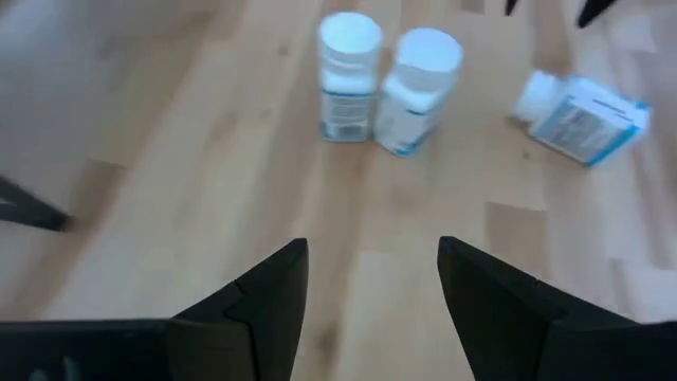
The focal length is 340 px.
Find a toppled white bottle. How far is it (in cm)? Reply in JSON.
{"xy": [588, 122], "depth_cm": 24.6}
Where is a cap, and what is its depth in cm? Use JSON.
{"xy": [540, 93], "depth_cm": 26.3}
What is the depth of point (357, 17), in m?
0.22
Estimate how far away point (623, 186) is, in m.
0.27
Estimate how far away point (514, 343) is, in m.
0.07
